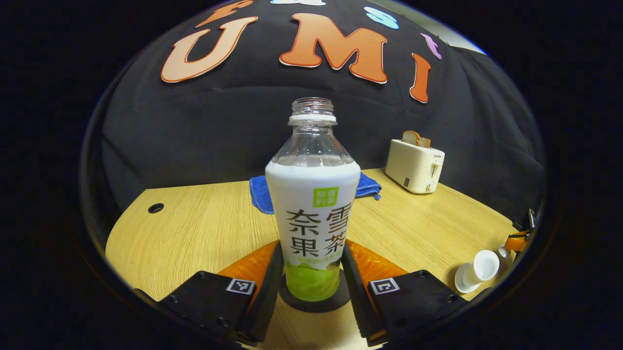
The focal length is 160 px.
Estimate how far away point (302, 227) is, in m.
0.091
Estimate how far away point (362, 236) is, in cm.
26.3
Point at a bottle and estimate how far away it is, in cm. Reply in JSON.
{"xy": [312, 168], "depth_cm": 8.0}
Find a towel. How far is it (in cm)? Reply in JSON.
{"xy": [368, 187], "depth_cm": 41.9}
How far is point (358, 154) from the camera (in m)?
0.581
